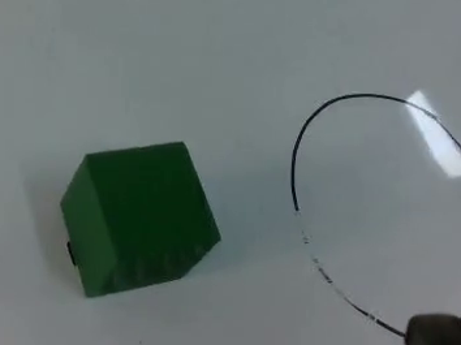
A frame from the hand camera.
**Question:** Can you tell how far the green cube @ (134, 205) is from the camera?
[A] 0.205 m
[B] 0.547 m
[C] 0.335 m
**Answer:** C

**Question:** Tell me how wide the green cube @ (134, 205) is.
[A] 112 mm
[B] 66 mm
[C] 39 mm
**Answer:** B

